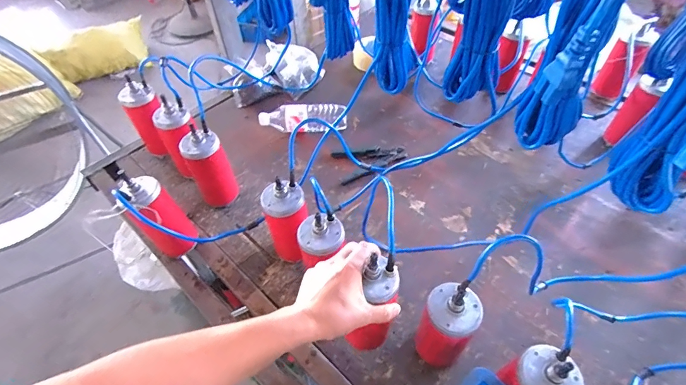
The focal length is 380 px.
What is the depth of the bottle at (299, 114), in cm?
96.8
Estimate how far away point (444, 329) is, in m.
0.539
